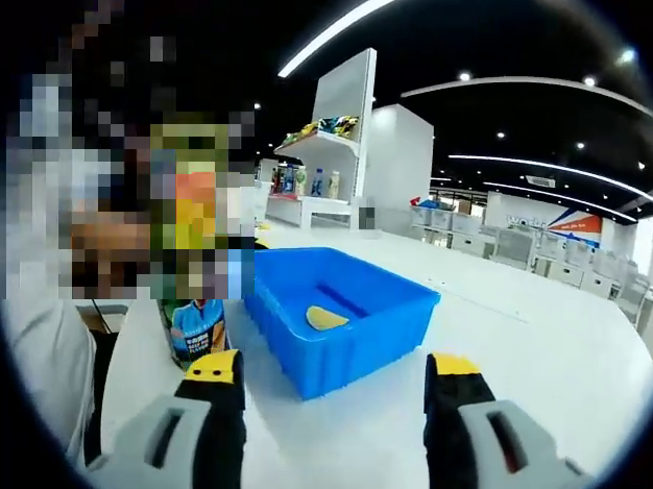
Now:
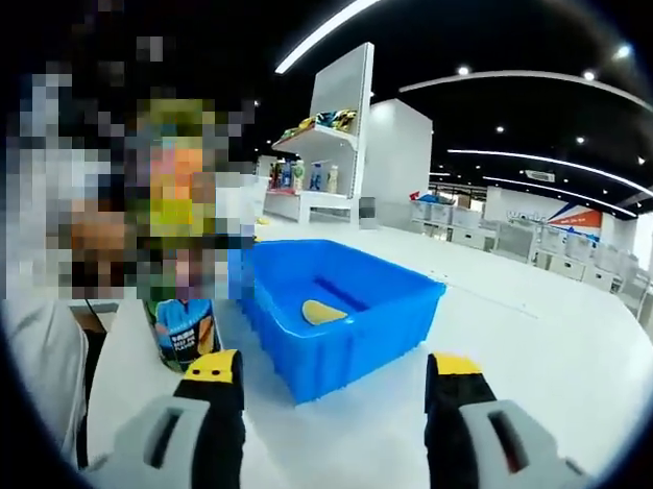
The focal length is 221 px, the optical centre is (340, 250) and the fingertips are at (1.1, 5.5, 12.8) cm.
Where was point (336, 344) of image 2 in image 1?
[339, 348]
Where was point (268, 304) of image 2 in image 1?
[276, 310]
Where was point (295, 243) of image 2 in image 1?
[298, 251]
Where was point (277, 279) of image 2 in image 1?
[283, 285]
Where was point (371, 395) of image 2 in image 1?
[371, 394]
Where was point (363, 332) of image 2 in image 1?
[363, 336]
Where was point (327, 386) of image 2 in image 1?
[330, 385]
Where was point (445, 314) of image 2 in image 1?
[441, 321]
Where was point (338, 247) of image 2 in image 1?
[339, 255]
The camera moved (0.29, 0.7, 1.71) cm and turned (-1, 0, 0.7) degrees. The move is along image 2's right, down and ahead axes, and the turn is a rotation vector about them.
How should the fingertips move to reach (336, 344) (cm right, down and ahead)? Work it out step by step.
Same point in image 1: (339, 348)
Lens distortion: small
Without the rotation = (339, 348) rotated by (1, 0, -0.7) degrees = (340, 343)
Parallax in x = 340 − 336 = 4 px, too small to triangulate
Depth ≈ 12.8 cm
Right of the camera ≈ -0.2 cm
Down from the camera ≈ 5.9 cm
From the fingertips = (right, down, depth) − fingertips = (-0.2, 5.9, 12.8) − (1.1, 5.5, 12.8) = (-1.3, 0.4, 0.0) cm
Would closing now pinch that exact spot? yes
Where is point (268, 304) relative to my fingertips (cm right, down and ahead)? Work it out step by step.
Same point in image 1: (276, 310)
Lens distortion: small
Without the rotation = (276, 310) rotated by (1, 0, -0.7) degrees = (277, 307)
Parallax in x = 277 − 268 = 9 px, too small to triangulate
Depth ≈ 14.0 cm
Right of the camera ≈ -4.8 cm
Down from the camera ≈ 3.7 cm
From the fingertips = (right, down, depth) − fingertips = (-4.8, 3.7, 14.0) − (1.1, 5.5, 12.8) = (-5.9, -1.8, 1.2) cm
Would closing now pinch that exact spot? no
